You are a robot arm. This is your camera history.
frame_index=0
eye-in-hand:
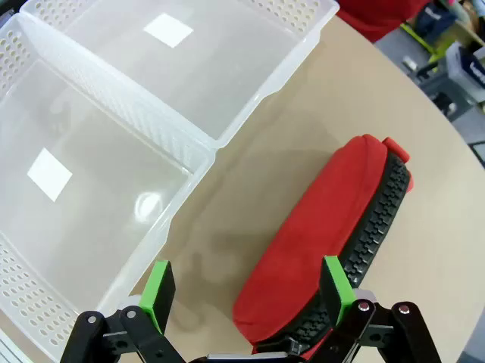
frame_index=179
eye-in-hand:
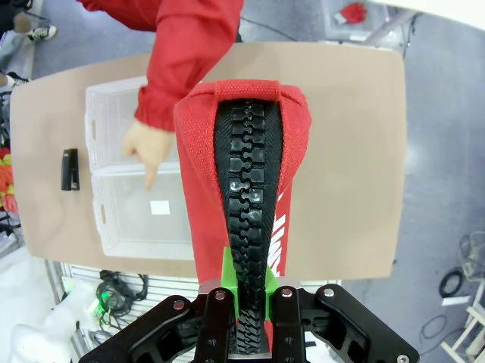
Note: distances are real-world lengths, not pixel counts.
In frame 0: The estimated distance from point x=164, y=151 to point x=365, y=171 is 179 millimetres.
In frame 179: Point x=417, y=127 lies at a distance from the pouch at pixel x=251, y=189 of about 1689 millimetres.
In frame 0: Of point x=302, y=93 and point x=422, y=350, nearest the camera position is point x=422, y=350.
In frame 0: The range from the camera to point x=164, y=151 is 252 millimetres.
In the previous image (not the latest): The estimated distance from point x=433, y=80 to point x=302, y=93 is 1317 millimetres.
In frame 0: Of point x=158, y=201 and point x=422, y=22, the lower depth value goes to point x=158, y=201.
